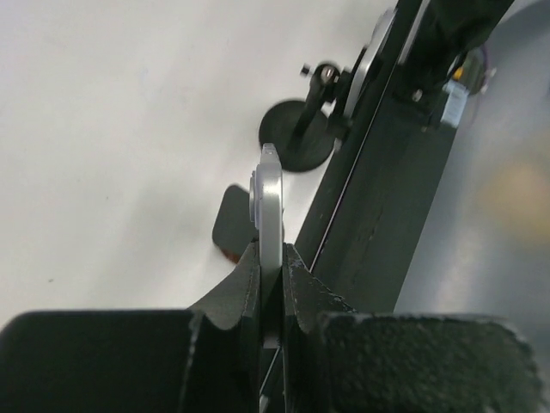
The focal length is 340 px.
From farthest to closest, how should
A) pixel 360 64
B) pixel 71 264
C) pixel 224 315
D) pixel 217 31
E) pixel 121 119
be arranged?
1. pixel 217 31
2. pixel 121 119
3. pixel 71 264
4. pixel 360 64
5. pixel 224 315

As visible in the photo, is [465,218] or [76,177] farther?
[465,218]

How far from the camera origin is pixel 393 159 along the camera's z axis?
51.0 cm

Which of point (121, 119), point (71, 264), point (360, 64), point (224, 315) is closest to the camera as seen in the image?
point (224, 315)

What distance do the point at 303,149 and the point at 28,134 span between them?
1.239 feet

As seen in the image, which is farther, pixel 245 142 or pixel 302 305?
pixel 245 142

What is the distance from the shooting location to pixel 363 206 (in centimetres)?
49.3

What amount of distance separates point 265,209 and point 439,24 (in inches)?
18.14

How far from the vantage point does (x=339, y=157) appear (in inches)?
19.99

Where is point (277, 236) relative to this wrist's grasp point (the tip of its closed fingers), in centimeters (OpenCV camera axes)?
(0.2, -0.9, -3.5)

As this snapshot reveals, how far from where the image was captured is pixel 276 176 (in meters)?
0.115

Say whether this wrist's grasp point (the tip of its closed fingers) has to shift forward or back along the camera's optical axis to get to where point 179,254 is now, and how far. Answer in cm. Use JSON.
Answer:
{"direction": "forward", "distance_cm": 30.5}

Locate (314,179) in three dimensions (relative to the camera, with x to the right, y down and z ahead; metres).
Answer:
(0.054, -0.047, 0.494)

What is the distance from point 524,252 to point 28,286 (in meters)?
0.707

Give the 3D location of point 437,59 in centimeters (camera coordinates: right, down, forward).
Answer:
(24.1, -22.8, 50.1)

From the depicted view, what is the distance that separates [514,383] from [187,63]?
1.790 feet

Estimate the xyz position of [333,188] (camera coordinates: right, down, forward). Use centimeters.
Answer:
(8.4, -3.5, 50.0)

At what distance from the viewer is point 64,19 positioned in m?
0.484

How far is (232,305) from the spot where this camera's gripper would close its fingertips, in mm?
69

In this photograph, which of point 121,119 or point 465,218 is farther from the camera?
point 465,218

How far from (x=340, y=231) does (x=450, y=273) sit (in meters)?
0.177

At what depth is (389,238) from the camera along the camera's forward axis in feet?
1.605

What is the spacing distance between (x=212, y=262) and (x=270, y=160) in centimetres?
35.6

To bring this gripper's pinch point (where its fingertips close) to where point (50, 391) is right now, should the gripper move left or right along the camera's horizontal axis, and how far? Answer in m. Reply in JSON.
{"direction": "left", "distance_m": 0.019}

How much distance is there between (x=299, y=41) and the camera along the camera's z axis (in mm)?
525

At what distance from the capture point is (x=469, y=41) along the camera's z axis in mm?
435

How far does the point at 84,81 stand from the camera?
47.4 cm
